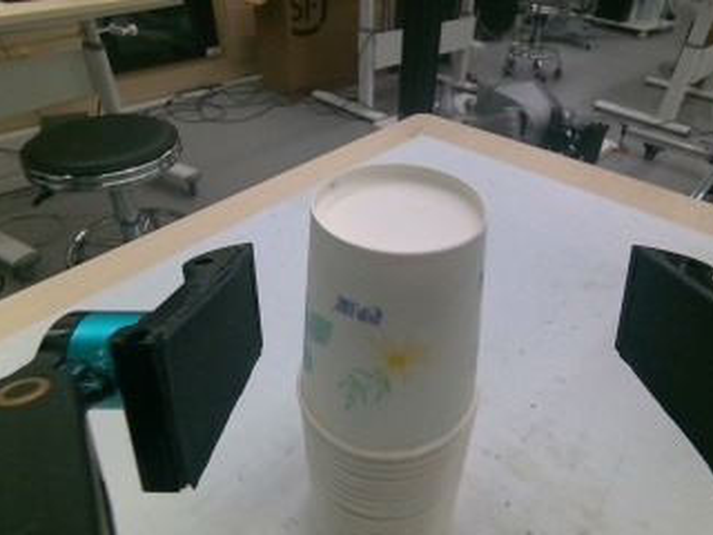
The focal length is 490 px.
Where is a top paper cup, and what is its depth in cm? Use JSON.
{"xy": [397, 215], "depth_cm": 14.3}
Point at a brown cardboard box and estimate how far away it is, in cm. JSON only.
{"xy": [306, 27], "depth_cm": 234.3}
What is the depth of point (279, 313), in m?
0.36
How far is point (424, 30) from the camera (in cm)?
129.3
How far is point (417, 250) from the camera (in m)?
0.13
